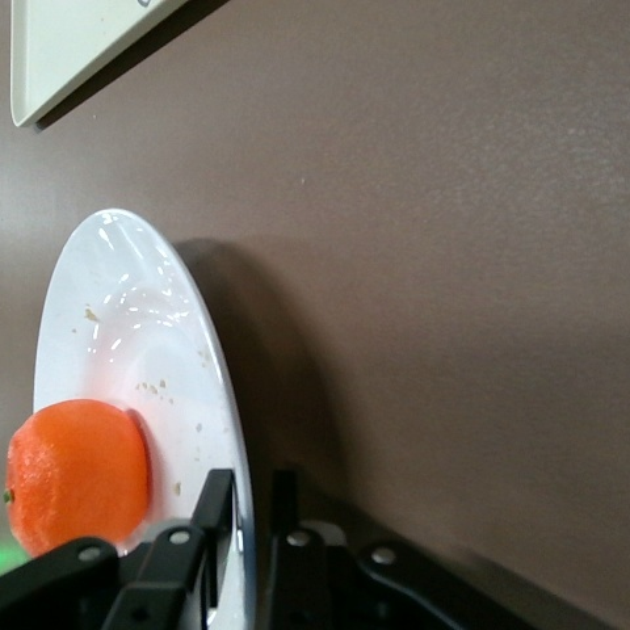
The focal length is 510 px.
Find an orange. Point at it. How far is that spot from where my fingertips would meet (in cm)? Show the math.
Where the fingertips would meet: pixel (253, 502), depth ≈ 16.4 cm
Orange: pixel (78, 460), depth ≈ 22.3 cm
Forward = object depth - fingertip depth = 22.3 - 16.4 = 5.9 cm
Right of the fingertips ≈ -8.1 cm
Down from the fingertips ≈ 0.3 cm
Total distance = √(forward² + right² + down²) = √(5.9² + (-8.1)² + 0.3²) = 10.0 cm
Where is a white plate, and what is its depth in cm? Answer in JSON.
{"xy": [127, 335], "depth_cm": 25.3}
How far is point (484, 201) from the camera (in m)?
0.118
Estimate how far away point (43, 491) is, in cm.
21.7
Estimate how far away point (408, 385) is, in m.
0.135
